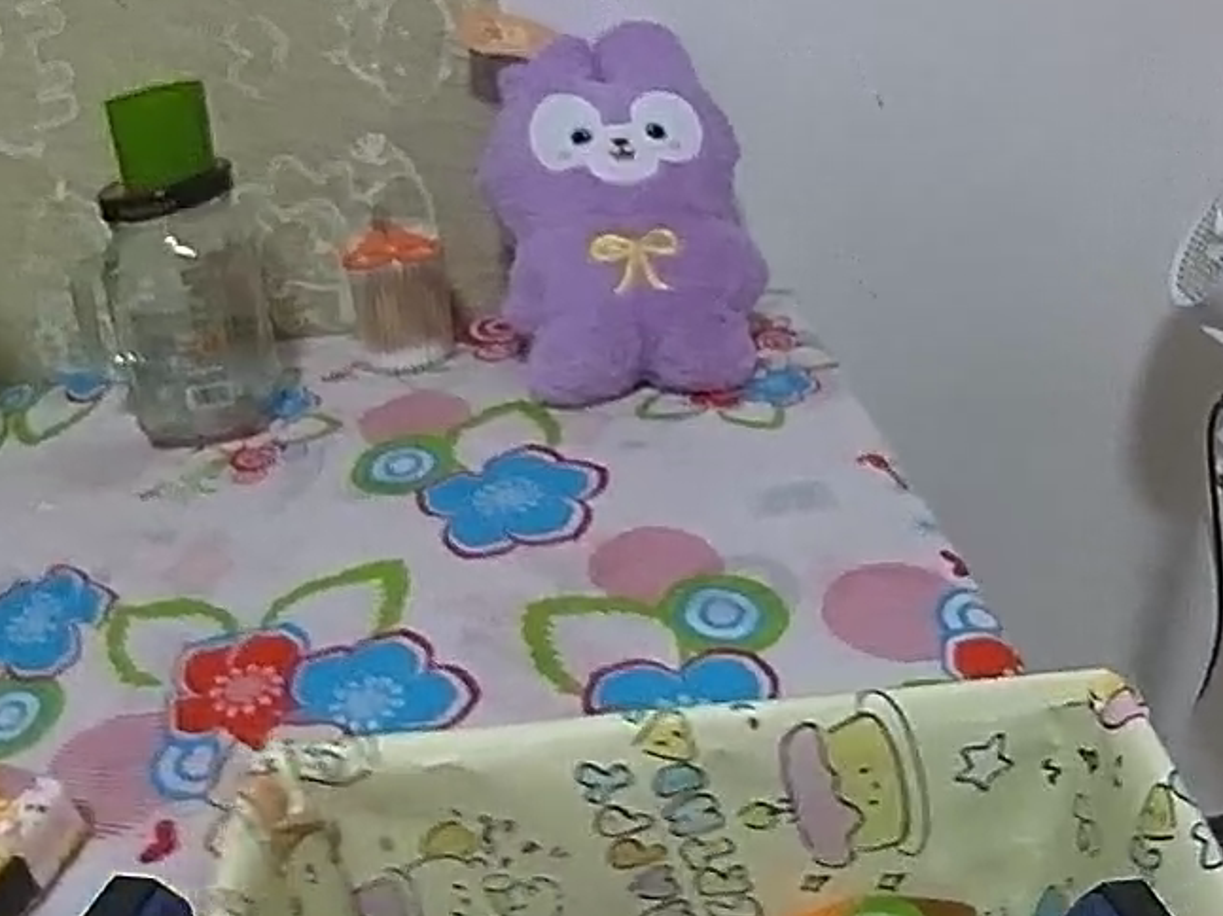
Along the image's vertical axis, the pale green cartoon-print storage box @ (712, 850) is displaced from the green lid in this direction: down.
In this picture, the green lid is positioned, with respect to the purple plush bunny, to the left.
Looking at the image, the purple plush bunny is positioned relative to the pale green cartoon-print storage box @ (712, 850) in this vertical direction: up.
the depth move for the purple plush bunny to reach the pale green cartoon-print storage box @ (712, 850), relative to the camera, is closer
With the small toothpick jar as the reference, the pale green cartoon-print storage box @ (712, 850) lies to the right in the picture.
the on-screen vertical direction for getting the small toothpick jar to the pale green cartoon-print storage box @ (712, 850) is down
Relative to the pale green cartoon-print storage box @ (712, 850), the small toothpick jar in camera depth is farther.
